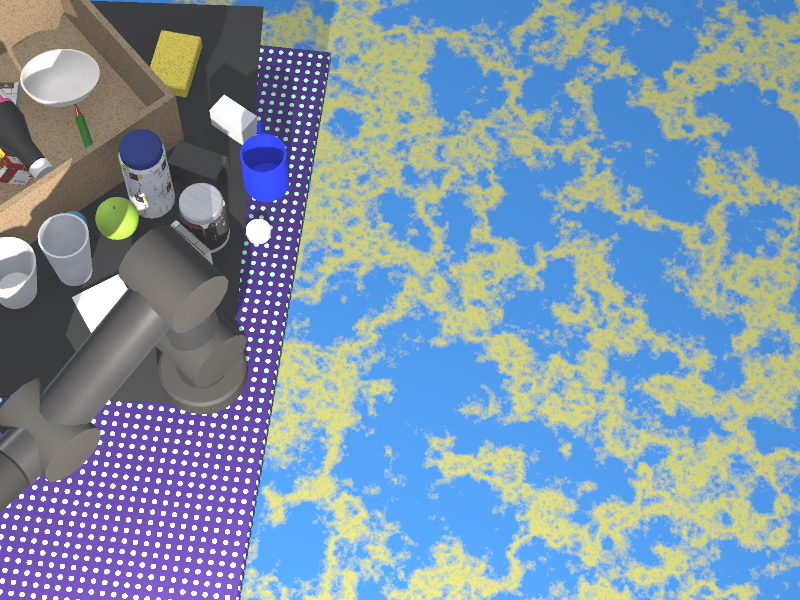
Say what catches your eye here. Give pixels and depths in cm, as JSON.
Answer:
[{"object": "block", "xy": [233, 119], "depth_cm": 275.3}, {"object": "mug", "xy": [264, 166], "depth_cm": 276.1}]

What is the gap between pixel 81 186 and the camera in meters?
2.69

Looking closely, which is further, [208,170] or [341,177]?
[341,177]

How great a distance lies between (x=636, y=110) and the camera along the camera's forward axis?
359.3 cm

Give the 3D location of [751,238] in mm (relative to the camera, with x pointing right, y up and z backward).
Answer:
(641, 112, -3473)

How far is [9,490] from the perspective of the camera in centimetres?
237.3

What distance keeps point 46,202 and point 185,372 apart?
36.0 cm

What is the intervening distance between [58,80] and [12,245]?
314 mm

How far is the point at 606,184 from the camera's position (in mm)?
3523

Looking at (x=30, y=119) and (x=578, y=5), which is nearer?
(x=30, y=119)

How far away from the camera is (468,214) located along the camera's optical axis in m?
3.50

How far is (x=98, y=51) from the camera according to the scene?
2844mm

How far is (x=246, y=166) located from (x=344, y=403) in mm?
764

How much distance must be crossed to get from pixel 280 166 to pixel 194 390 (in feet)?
1.12

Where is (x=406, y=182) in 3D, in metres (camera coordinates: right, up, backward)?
(0.012, 0.217, -3.525)

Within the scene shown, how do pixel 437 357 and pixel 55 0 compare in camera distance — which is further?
pixel 437 357

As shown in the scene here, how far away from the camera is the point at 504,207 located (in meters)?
3.50

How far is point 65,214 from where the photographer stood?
2610mm
